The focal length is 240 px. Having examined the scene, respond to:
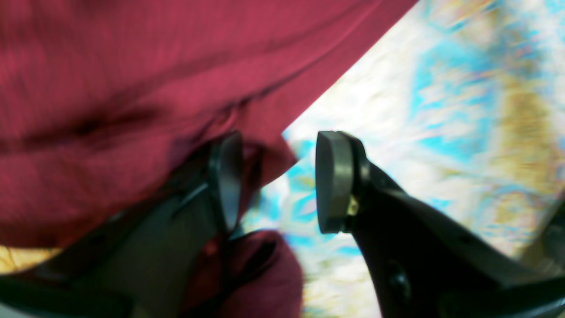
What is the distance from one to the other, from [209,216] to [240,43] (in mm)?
97

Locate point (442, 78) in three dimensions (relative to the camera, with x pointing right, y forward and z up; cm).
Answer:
(11.5, 17.7, 6.2)

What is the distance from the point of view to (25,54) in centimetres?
10.5

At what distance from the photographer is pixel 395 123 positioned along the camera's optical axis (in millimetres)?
167

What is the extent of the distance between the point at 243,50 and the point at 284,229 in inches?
4.22

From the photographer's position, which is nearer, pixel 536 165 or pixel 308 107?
pixel 308 107

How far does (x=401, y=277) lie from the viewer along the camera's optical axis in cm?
6.8

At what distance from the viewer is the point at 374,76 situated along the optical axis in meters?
0.162

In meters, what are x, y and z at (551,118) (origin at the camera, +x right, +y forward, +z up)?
(0.243, 0.216, 0.040)

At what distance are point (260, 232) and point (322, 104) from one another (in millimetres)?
88

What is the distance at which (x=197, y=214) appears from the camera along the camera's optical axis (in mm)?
84

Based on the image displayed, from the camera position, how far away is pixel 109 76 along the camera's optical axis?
0.116 meters

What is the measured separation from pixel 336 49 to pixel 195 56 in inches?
3.25

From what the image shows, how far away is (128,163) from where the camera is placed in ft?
0.374

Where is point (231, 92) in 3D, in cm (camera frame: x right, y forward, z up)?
(-3.1, 13.3, 3.8)

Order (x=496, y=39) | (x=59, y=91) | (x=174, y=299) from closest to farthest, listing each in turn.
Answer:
(x=174, y=299) → (x=59, y=91) → (x=496, y=39)

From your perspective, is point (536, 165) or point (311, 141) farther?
point (536, 165)

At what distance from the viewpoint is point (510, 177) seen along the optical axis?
0.202 meters

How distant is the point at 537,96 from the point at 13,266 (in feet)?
1.247

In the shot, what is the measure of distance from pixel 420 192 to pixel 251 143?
0.419 feet

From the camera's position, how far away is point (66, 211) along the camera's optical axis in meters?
0.106

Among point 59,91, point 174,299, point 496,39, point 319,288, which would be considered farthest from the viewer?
point 496,39

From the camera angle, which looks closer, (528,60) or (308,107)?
(308,107)
